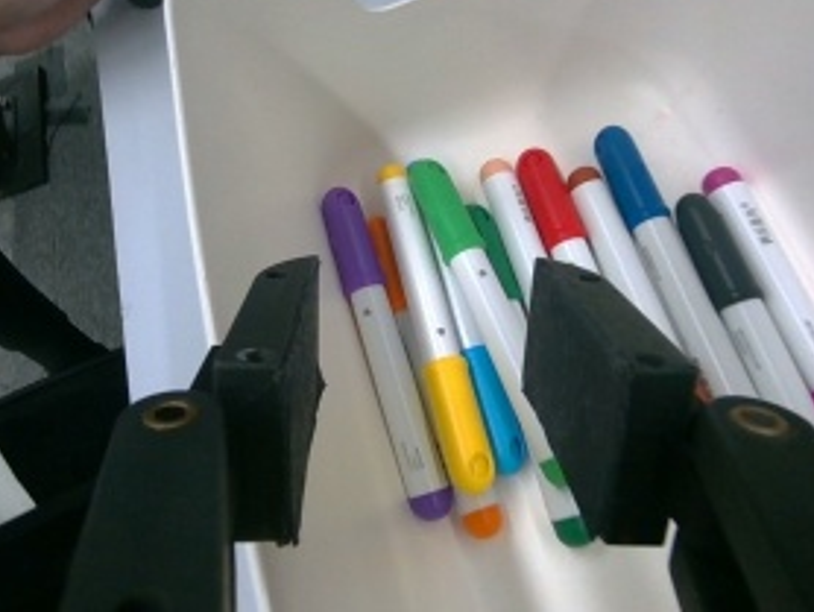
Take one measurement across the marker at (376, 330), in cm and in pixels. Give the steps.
Physical span ≈ 12.9 cm
Endpoints: (332, 192), (436, 516)
Span in pixels = √((436 - 332)² + (516 - 192)²) = 340 px
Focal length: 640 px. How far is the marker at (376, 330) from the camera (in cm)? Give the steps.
Depth = focal length × physical span / span in pixels = 640 × 12.9 / 340 = 24.3 cm
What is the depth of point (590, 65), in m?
0.269
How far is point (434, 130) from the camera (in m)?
0.284
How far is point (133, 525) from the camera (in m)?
0.055
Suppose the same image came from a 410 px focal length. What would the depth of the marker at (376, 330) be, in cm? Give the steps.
Depth = focal length × physical span / span in pixels = 410 × 12.9 / 340 = 15.6 cm
